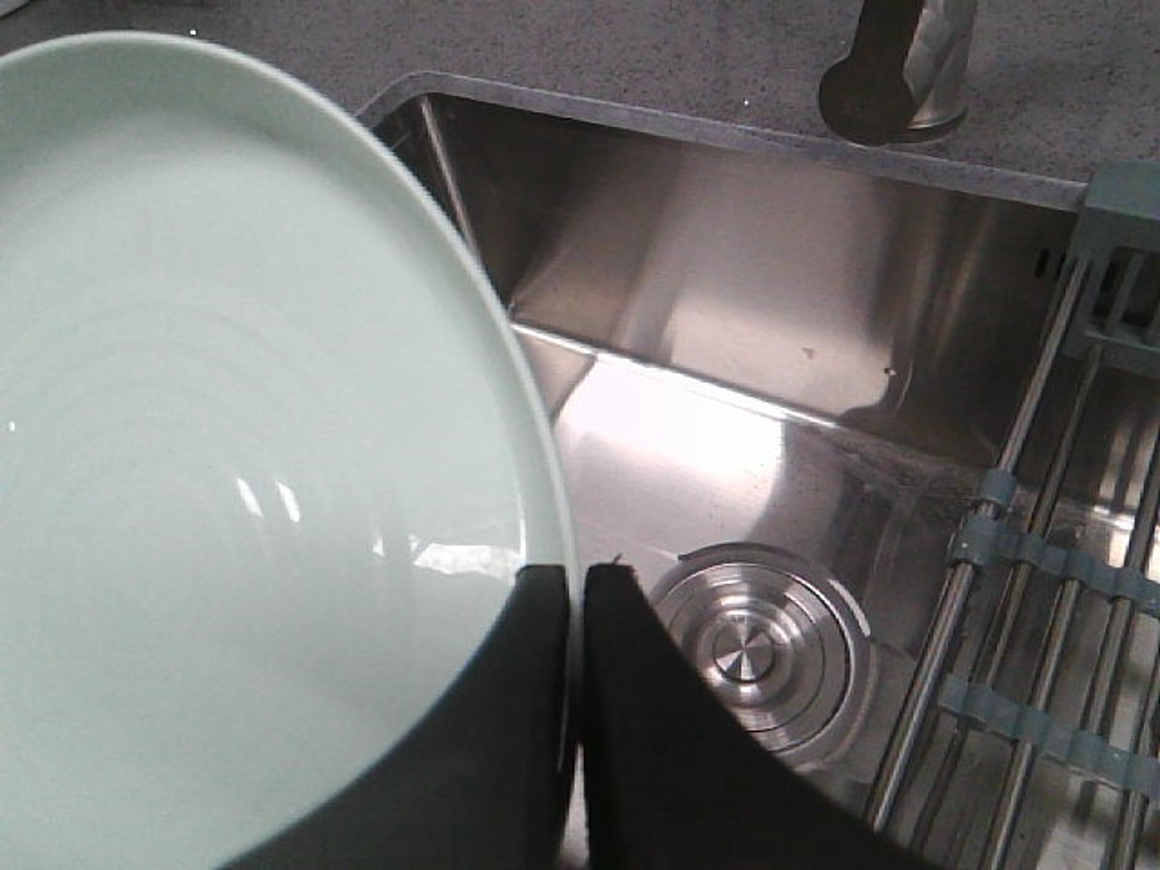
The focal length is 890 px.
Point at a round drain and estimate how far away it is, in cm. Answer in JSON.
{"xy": [754, 646], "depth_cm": 50.3}
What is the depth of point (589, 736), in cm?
9.6
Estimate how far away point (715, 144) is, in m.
0.46
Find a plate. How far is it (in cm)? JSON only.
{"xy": [238, 472], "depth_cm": 16.0}
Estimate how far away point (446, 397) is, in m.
0.16
